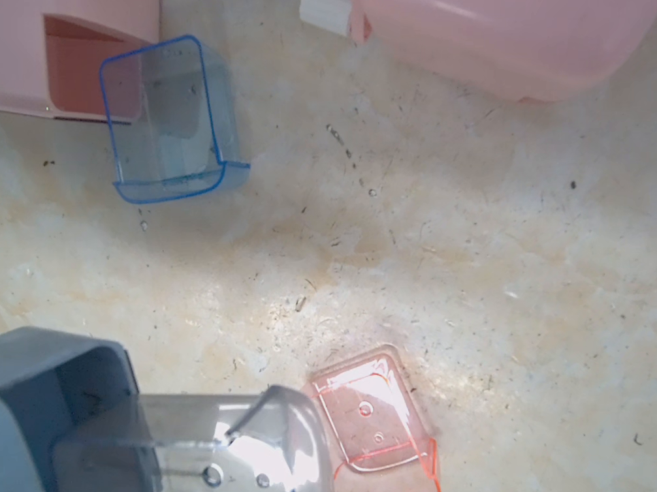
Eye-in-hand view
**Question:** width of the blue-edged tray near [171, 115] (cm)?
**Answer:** Just about 5.7 cm.

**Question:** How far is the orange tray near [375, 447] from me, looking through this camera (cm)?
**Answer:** I'd estimate 22.0 cm.

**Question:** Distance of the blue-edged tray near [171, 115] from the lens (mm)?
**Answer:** It's about 204 mm away.

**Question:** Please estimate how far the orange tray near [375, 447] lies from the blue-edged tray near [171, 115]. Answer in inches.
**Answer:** Approximately 7.1 in.

